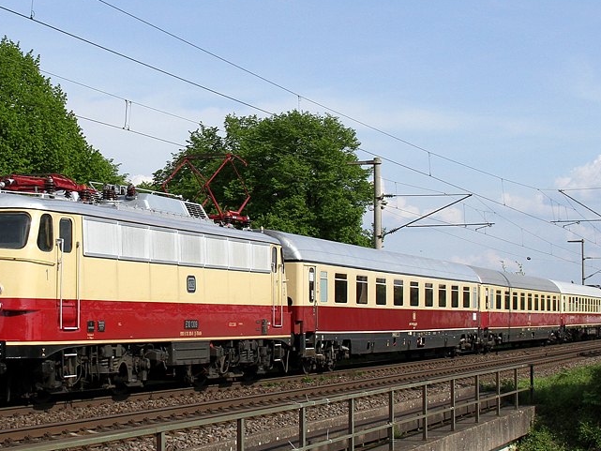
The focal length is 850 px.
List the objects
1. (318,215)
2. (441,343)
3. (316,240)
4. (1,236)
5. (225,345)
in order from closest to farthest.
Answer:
1. (1,236)
2. (225,345)
3. (316,240)
4. (441,343)
5. (318,215)

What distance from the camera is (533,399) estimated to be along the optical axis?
17491 mm

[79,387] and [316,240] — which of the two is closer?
[79,387]

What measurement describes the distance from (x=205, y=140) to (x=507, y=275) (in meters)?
24.2

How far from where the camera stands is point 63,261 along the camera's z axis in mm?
14251

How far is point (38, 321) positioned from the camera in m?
13.6

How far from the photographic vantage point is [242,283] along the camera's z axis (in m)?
19.5

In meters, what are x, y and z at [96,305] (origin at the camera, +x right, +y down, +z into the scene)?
(-3.62, 1.41, 14.84)

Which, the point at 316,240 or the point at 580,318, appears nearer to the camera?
the point at 316,240

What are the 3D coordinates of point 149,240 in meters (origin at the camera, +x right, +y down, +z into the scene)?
(-2.93, 0.29, 16.33)

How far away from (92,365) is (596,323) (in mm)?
45848

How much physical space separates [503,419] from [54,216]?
328 inches

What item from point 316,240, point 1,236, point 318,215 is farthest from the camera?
point 318,215

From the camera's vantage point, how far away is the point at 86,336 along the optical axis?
14575mm

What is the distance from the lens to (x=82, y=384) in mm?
15062

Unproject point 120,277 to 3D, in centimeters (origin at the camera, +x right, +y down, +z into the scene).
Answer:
(-331, 95, 1544)

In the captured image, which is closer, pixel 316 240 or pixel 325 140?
pixel 316 240

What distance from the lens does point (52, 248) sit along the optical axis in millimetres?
14072

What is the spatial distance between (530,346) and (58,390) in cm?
3423

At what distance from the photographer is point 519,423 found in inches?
606

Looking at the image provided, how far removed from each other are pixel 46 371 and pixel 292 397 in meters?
4.65

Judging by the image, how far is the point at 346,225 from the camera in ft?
160

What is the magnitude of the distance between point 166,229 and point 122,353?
2.69 meters
